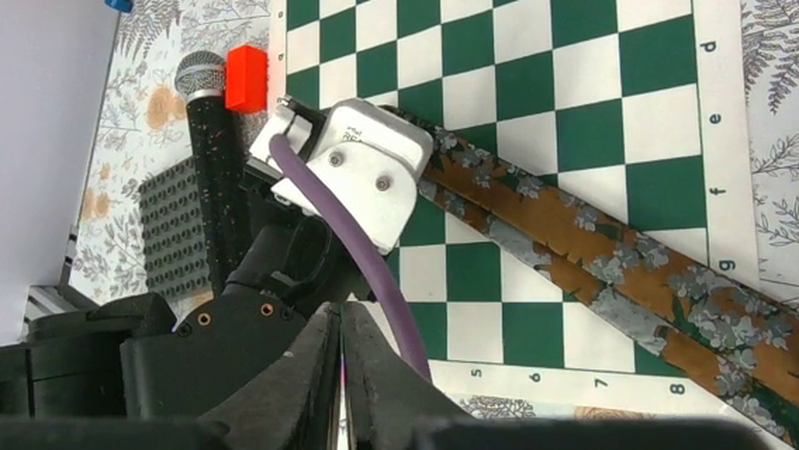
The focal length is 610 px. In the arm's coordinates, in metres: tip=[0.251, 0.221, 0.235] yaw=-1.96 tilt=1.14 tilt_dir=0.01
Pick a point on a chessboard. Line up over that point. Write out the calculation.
Chessboard: at (526, 16)
Going straight down, the gripper lands at: (621, 313)
Offset right in the picture ≈ -0.047 m
Offset up in the picture ≈ 0.180 m
Picture right, in the arm's axes = (cos(yaw), sin(yaw)) = (cos(-1.96), sin(-1.96)) = (-0.379, -0.925)
Picture up, in the arm's axes = (-sin(yaw), cos(yaw)) = (0.925, -0.379)
Move = offset right · picture right + offset up · picture up = -0.047 · (-0.379, -0.925) + 0.180 · (0.925, -0.379) = (0.184, -0.025) m
Target = tip + move = (0.251, 0.221) + (0.184, -0.025) = (0.435, 0.196) m
Distance to move = √(0.184² + (-0.025)²) = 0.186 m
Lined up to begin with (within 0.02 m)? 0.186 ≥ 0.02, so no
